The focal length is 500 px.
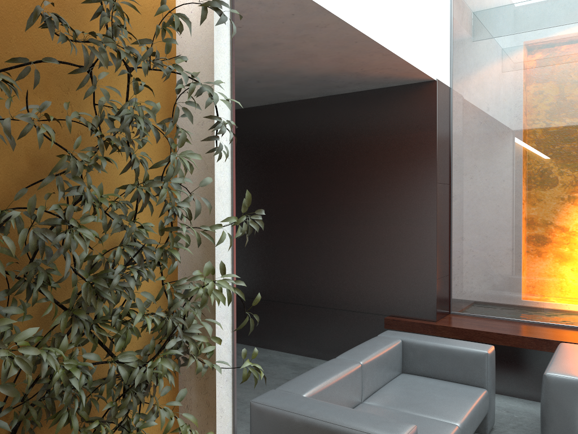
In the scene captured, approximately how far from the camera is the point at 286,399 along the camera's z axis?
2819 millimetres

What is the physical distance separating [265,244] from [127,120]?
4375mm

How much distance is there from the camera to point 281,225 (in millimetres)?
6021

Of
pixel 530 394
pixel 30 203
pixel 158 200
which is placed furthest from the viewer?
pixel 530 394

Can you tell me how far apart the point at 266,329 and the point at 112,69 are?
14.9 feet

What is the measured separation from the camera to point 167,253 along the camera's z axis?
207 cm

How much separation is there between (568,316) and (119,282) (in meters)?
4.43

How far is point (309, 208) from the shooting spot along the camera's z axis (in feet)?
19.0

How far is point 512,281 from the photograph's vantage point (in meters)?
5.02

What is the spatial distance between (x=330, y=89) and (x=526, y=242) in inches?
99.3

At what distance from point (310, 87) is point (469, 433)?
3517 mm

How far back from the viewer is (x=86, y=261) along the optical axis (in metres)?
2.06

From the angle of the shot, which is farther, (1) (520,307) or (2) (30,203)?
(1) (520,307)

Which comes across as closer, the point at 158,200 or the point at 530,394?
the point at 158,200

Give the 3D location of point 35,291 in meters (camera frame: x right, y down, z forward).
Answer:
(-0.87, 0.26, 1.71)

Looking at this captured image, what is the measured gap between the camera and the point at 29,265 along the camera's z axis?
1.70m

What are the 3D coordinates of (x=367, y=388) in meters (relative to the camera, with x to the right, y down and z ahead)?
(0.56, 1.22, 3.58)

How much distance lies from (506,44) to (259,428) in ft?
14.3

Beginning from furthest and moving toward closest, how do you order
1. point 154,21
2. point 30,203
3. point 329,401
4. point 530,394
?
1. point 530,394
2. point 329,401
3. point 154,21
4. point 30,203

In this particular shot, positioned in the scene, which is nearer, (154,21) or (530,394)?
(154,21)

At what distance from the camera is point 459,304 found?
532cm

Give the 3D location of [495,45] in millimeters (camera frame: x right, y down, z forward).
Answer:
(2097, -1736, 5074)

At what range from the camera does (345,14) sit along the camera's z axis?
3371 millimetres
